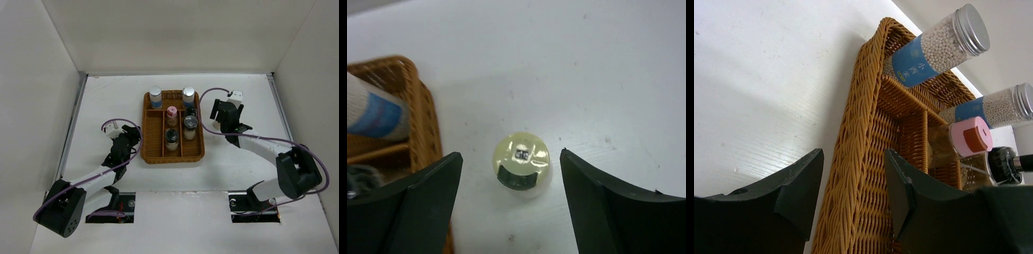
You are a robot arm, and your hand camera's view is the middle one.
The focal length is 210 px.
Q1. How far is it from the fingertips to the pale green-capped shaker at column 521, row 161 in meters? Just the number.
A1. 0.022

